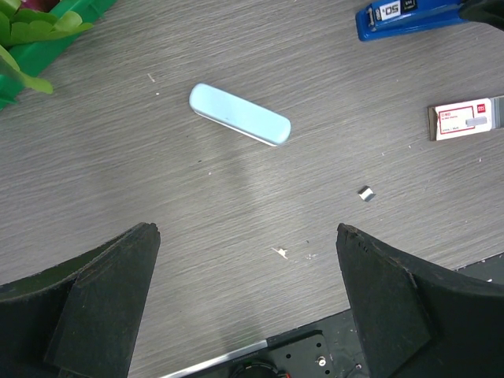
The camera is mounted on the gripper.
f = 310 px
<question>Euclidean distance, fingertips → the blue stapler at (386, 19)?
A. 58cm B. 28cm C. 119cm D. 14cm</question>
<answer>B</answer>
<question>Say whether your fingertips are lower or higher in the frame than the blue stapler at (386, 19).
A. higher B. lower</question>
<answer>B</answer>
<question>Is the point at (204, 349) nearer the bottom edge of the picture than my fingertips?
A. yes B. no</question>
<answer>A</answer>
